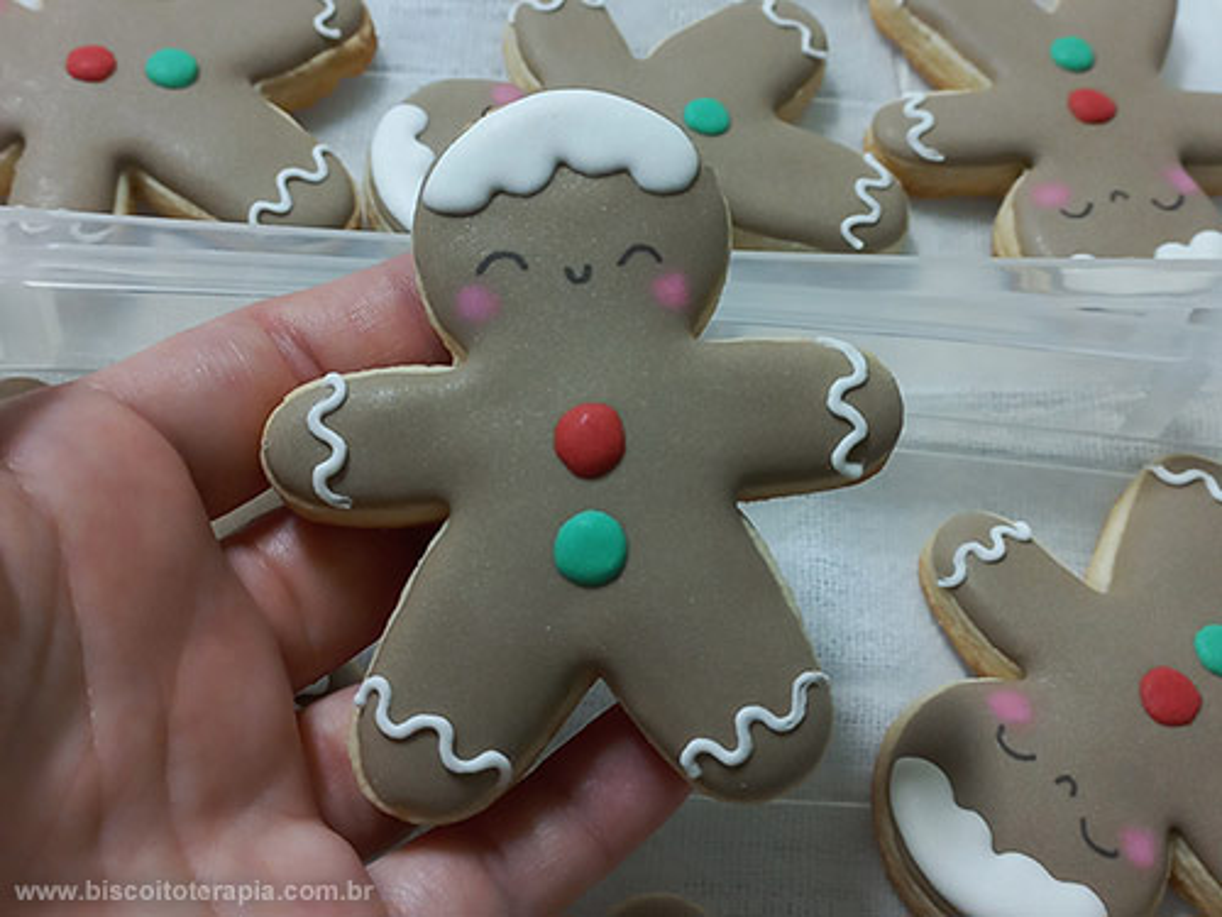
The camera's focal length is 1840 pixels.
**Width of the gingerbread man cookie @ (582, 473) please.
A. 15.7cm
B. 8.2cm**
B

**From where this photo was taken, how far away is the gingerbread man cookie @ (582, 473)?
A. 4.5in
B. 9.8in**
B

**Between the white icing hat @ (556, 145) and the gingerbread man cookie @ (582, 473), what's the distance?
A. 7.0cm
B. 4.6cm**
B

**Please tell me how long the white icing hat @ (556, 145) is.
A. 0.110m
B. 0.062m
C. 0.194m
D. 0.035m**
D

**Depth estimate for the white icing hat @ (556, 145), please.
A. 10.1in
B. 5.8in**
A

